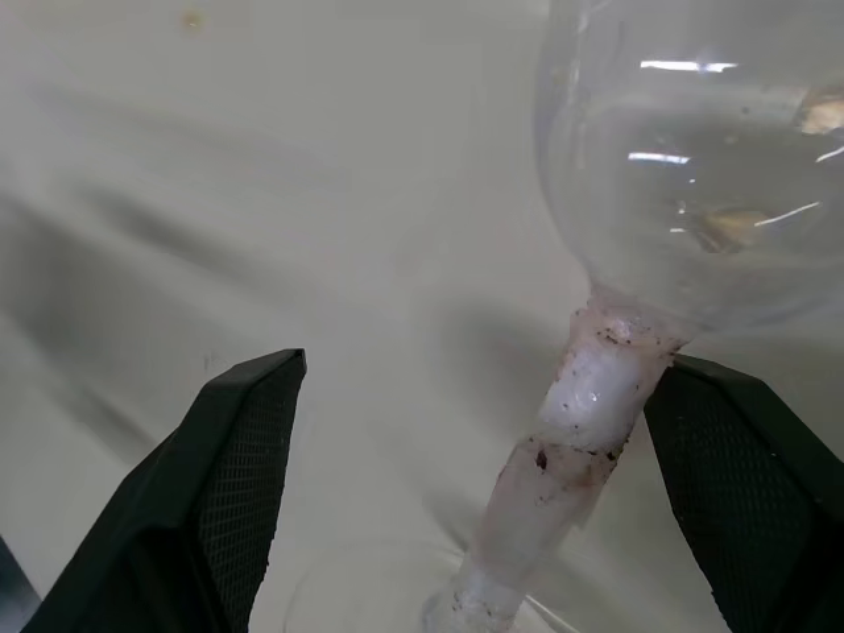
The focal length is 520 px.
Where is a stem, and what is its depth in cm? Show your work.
Pixel: (574, 422)
Edges: (509, 456), (595, 504)
Size in pixels = √((595 - 509)² + (504 - 456)²) = 98 px
True size ≈ 1.6 cm
Distance = focal length · true size / size in pixels = 520 · 1.6 / 98 = 8.5 cm
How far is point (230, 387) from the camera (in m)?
0.08
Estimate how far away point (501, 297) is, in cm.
14.2
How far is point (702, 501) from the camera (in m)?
0.08
